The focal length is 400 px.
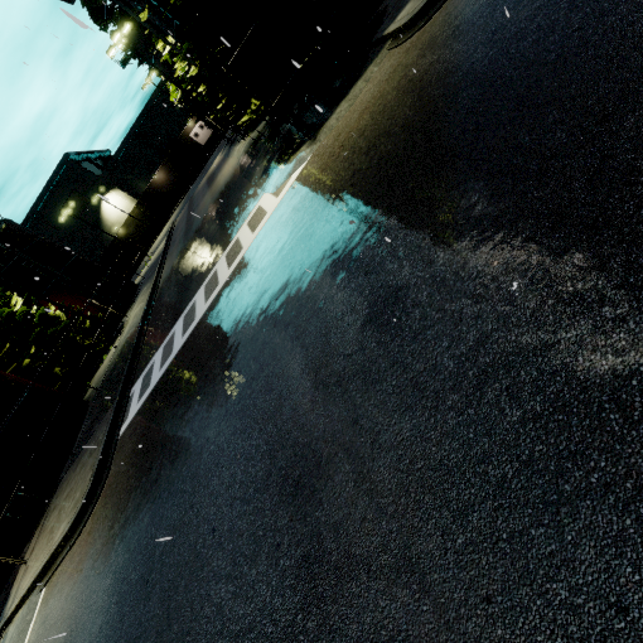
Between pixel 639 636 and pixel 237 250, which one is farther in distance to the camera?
pixel 237 250

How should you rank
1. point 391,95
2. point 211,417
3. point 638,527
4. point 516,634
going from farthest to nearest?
point 391,95 > point 211,417 > point 516,634 > point 638,527

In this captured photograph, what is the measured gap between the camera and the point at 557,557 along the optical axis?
2.43 m

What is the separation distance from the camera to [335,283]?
21.3 ft

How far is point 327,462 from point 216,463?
302cm

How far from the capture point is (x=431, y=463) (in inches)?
136

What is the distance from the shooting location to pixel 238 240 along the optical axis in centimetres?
1426

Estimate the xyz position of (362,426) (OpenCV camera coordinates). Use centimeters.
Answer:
(45, 110, 438)

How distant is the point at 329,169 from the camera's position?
973cm

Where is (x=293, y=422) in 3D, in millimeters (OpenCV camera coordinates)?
(-364, 1331, 5552)

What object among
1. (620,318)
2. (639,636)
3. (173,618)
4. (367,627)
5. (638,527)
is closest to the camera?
(639,636)

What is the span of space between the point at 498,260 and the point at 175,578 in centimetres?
614

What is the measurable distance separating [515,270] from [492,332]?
638 millimetres

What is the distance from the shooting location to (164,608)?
6022mm

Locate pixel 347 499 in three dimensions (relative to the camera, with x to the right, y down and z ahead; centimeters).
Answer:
(26, 172, 408)

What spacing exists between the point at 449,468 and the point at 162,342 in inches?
588

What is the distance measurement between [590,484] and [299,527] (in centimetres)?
298

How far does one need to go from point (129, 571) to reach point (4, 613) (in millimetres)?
9234

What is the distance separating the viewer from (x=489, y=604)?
8.64 ft

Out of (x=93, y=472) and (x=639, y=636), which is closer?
(x=639, y=636)

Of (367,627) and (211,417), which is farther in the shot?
(211,417)

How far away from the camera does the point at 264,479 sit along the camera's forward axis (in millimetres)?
5480

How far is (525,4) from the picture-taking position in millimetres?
5761
